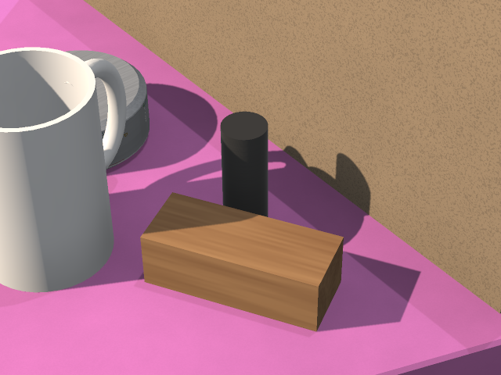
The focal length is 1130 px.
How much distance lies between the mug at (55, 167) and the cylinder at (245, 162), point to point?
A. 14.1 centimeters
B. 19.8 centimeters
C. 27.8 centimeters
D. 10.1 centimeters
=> D
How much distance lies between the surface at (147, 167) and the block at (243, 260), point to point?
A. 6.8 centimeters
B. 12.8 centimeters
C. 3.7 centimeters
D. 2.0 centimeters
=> B
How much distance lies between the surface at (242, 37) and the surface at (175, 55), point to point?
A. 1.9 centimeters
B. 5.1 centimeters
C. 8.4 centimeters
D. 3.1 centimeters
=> C
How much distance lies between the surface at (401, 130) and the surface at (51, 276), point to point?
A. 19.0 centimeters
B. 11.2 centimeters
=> A
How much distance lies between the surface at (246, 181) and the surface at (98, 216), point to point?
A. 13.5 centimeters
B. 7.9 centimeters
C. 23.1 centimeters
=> B
